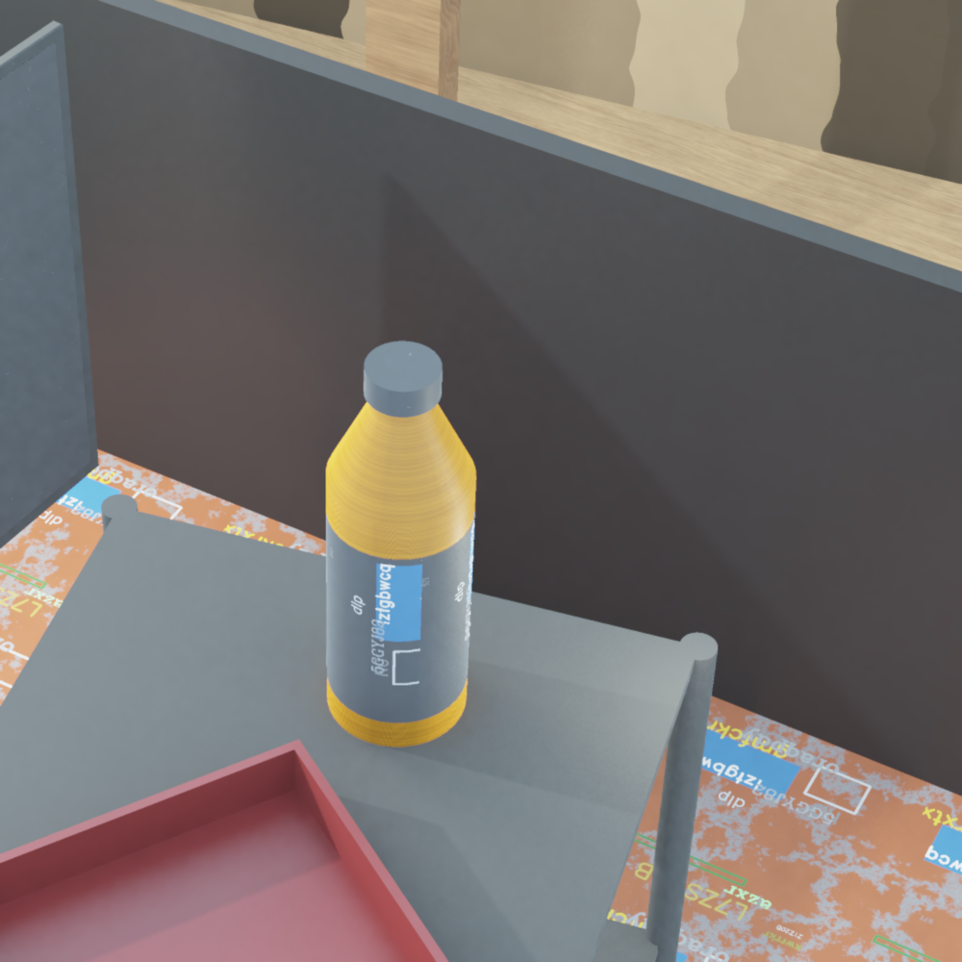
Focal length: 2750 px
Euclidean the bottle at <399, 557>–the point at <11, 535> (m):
0.90
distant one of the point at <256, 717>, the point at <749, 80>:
point at <749, 80>
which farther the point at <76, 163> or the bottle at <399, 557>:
point at <76, 163>
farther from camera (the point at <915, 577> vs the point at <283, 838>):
point at <915, 577>
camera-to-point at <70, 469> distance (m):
1.96
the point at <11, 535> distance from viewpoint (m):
1.93
